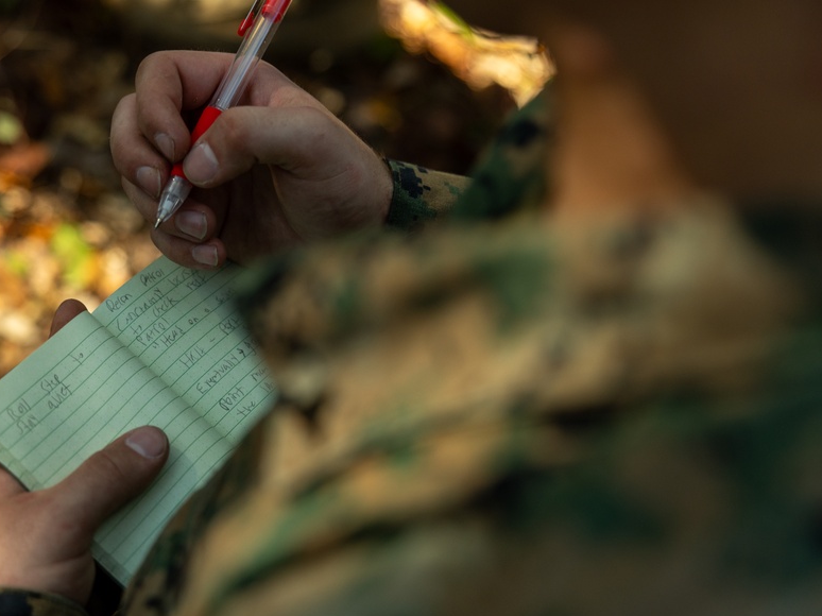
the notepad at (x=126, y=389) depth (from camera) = 55.0 cm.
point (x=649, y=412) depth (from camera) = 34.2 cm.
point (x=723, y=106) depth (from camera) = 33.8 cm.
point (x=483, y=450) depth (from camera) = 34.5 cm.
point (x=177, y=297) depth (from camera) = 58.3 cm.
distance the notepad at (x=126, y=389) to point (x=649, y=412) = 27.8 cm.
